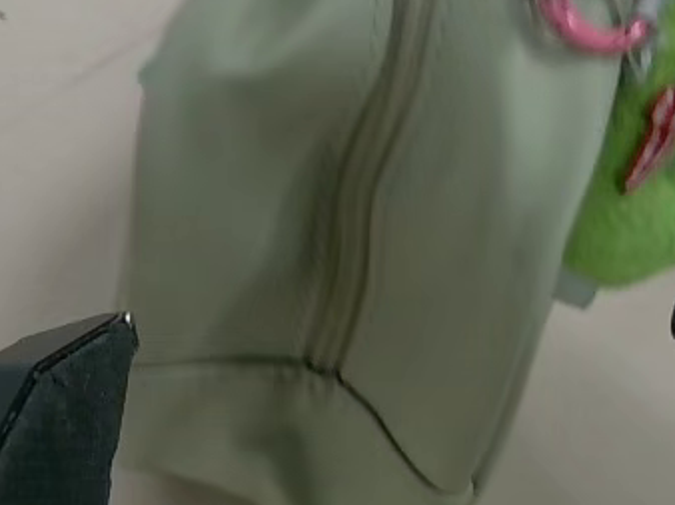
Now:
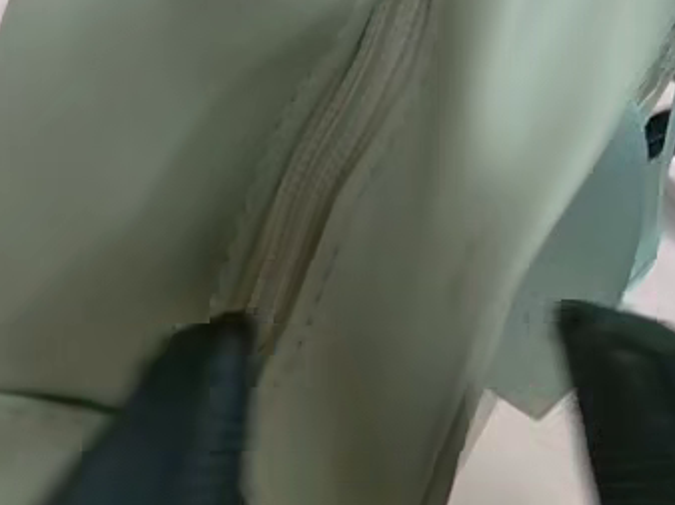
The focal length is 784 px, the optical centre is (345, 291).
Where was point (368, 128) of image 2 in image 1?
[374, 126]
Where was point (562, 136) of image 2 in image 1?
[514, 113]
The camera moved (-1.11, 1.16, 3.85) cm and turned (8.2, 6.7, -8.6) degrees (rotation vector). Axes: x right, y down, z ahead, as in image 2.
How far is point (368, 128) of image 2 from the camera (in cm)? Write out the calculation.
Match in image 1: (374, 126)
Lens distortion: small
With the camera's turn undone = (374, 126) rotated by (-8.2, -6.7, 8.6) degrees = (298, 239)
Parallax in y = 239 - 128 = 111 px
Pixels from centre = 239 - 291 = -52 px
Depth = (focal length * move down - pixels from centre * move ahead) / parallax = (784 * 1.16 - (-52) * 3.85) / 111 = (909.44 - (-200.2)) / 111 = 1109.64 / 111 = 10.0 cm
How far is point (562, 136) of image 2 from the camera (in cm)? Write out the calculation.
Match in image 1: (514, 113)
Lens distortion: small
With the camera's turn undone = (514, 113) rotated by (-8.2, -6.7, 8.6) degrees = (433, 249)
Parallax in x = 433 - 562 = -129 px
Pixels from centre = 433 - 345 = 88 px
Depth = (focal length * move right - pixels from centre * move ahead) / parallax = (784 * (-1.11) - 88 * 3.85) / (-129) = (-870.24 - 338.8) / (-129) = -1209.04 / (-129) = 9.4 cm
